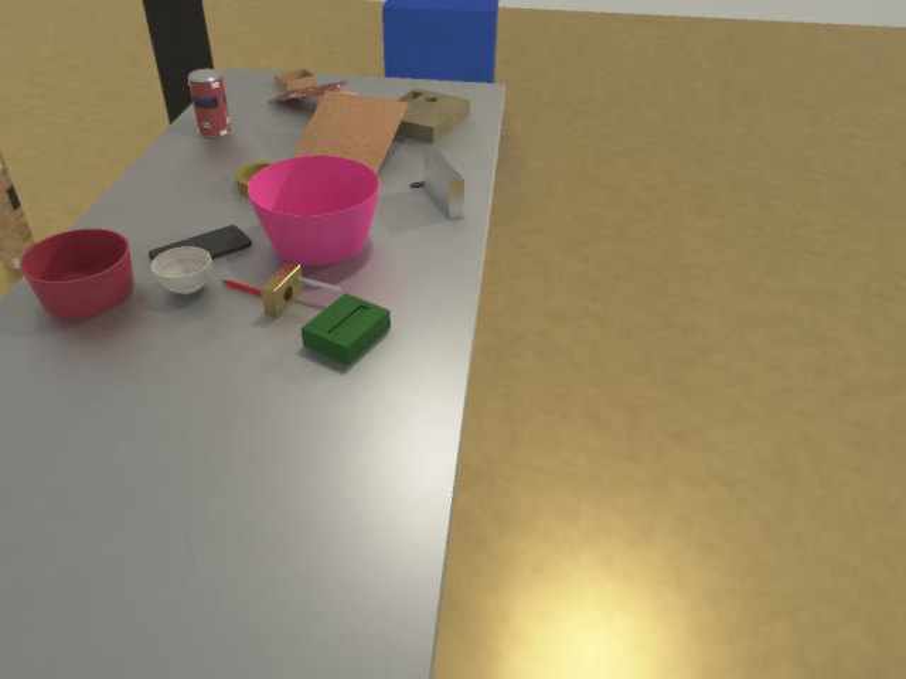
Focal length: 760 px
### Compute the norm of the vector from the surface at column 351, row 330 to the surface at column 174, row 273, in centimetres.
32.6

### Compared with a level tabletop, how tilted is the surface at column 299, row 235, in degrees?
76

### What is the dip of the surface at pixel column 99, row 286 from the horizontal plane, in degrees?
83

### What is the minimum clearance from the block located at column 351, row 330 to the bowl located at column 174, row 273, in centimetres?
19.5

